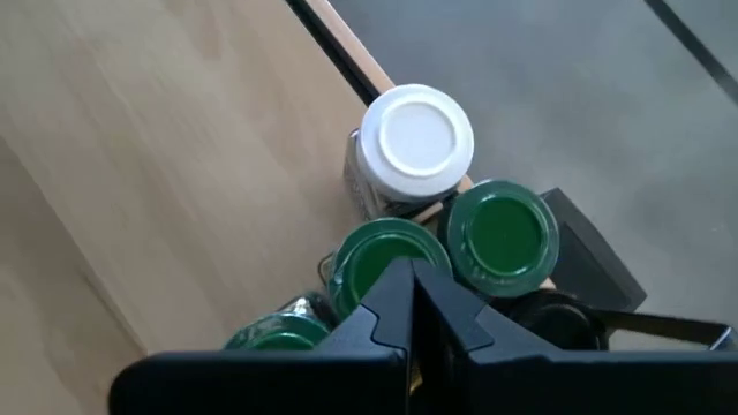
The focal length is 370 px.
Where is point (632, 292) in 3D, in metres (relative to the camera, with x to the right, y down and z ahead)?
(0.431, 0.141, 0.619)

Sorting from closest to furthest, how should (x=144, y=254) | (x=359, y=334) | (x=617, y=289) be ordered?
(x=359, y=334) → (x=144, y=254) → (x=617, y=289)

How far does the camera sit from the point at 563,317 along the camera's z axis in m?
0.138

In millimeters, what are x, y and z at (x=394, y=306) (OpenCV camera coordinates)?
(4, 19, 74)

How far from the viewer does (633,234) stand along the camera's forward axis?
1.190m

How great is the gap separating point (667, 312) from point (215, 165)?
55.63 inches

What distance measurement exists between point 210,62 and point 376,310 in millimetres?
241

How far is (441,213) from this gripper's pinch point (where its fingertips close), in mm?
42

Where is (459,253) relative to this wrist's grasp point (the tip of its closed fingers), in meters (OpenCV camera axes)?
(0.020, -0.002, 0.026)

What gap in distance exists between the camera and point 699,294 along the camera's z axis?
1180mm

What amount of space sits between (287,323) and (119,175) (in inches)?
6.93

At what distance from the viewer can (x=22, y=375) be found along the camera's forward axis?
24.0 cm

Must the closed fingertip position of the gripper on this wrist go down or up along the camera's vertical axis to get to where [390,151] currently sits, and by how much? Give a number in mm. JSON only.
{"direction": "up", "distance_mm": 40}

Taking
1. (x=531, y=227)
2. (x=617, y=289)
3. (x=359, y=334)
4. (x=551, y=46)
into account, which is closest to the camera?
(x=359, y=334)

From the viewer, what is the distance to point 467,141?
0.471 feet

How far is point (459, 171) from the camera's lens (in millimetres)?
140

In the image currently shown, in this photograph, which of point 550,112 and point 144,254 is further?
point 550,112

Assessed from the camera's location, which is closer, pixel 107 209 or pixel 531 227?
pixel 531 227

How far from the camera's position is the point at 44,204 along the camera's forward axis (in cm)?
26.0

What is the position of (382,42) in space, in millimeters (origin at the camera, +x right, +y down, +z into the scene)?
(21, -542, 1207)

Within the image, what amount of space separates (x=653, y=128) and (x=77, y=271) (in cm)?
158.8

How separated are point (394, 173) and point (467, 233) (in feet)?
0.113

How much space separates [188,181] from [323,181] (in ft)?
0.276

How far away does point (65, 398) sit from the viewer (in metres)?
0.240

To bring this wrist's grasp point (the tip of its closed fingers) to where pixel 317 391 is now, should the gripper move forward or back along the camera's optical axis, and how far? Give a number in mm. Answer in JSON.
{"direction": "back", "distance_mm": 74}

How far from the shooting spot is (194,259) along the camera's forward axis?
0.224 m

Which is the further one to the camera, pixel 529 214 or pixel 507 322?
pixel 529 214
